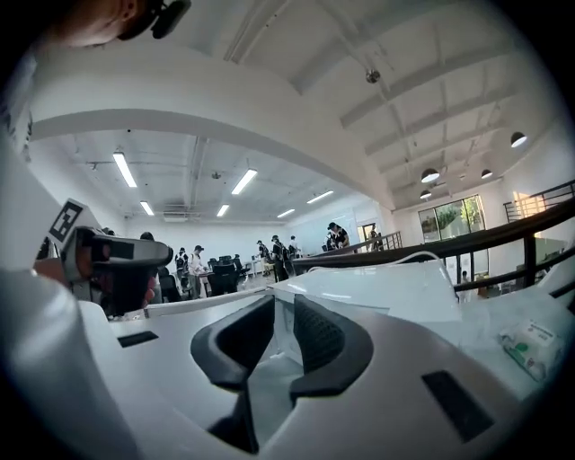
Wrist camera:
Prompt: What's the as-the-crow-flies distance from the surface at (333, 157) to the microwave seen at (378, 292)?
Response: 222 cm

Prompt: What's the as-the-crow-flies distance from the surface at (181, 146) to the surface at (314, 261)?
Response: 331 cm

Prompt: What's the as-the-crow-flies distance from the surface at (229, 154) to the surface at (340, 171)?
Response: 274 cm

